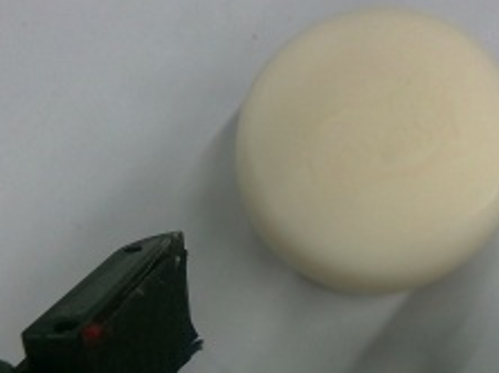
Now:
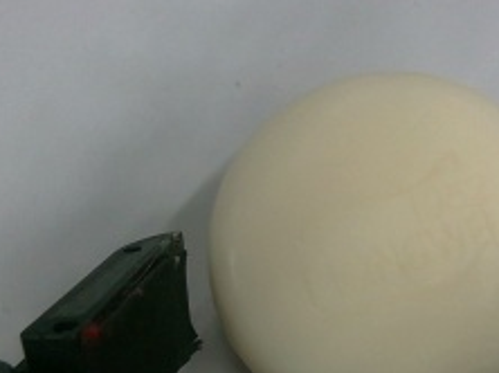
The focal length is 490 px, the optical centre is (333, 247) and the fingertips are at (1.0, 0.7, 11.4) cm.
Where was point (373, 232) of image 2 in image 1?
[360, 130]
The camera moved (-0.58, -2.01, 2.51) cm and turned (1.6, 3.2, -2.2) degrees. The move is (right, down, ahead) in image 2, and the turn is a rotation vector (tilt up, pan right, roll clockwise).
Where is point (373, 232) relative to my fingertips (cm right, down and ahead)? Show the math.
In image 1: (360, 130)
Lens distortion: small
Without the rotation = (360, 130) rotated by (-1.6, -3.2, 2.2) degrees = (337, 145)
Shift in y = 145 − 232 = -87 px
Pixels from centre = 145 − 247 = -102 px
Depth = (focal length × move down − pixels from centre × move ahead) / shift = (490 × (-2.01) − (-102) × 2.51) / (-87) = (-984.9 − (-256.02)) / (-87) = -728.88 / (-87) = 8.4 cm
Right of the camera = (x − centre x) × depth / focal length = (373 − 333) × 8.4 / 490 = 0.7 cm
Down from the camera = (y − centre y) × depth / focal length = (232 − 247) × 8.4 / 490 = -0.3 cm
Offset = (right, down, depth) − fingertips = (0.7, -0.3, 8.4) − (1.0, 0.7, 11.4) = (-0.3, -1.0, -3.0) cm
Would closing now pinch that exact spot? no
